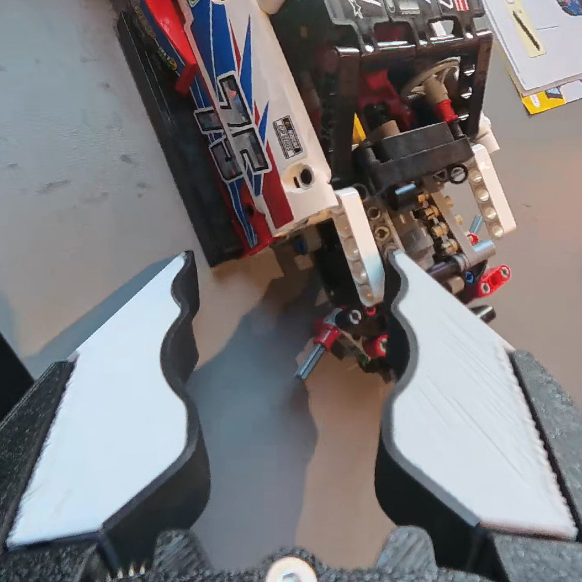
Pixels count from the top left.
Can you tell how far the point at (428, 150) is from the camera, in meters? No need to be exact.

Depth: 0.16 m.

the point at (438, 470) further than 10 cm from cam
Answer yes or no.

no

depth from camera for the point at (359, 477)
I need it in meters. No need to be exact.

I'd estimate 0.17 m.

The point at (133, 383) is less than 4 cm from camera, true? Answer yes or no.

no

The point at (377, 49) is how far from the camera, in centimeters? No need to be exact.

The depth is 13 cm.

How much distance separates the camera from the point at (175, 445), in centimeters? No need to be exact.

I'd say 7 cm.

